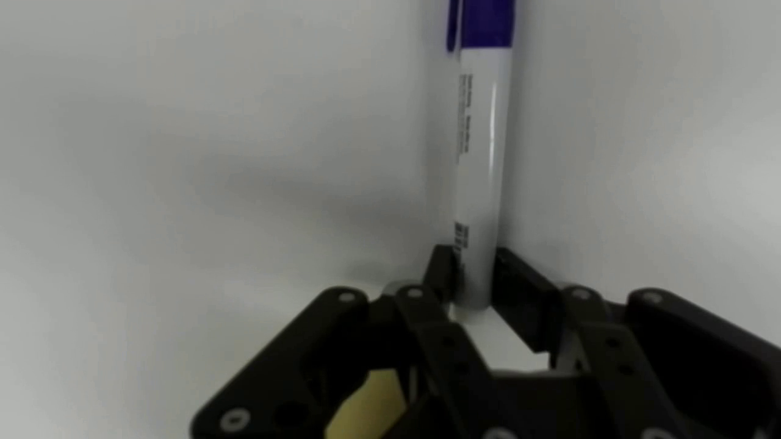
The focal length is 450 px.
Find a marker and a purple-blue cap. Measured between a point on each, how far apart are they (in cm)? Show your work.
Marker: pixel (473, 165), depth ≈ 14.5 cm
Purple-blue cap: pixel (492, 37), depth ≈ 13.2 cm
Difference across the image ≈ 3.6 cm
Depth difference = 14.5 - 13.2 = 1.3 cm
Distance = sqrt(difference across the image^2 + depth difference^2) = sqrt(3.6^2 + 1.3^2) = 3.8 cm
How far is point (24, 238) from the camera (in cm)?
16.7
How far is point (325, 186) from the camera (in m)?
0.161
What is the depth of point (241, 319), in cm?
17.7
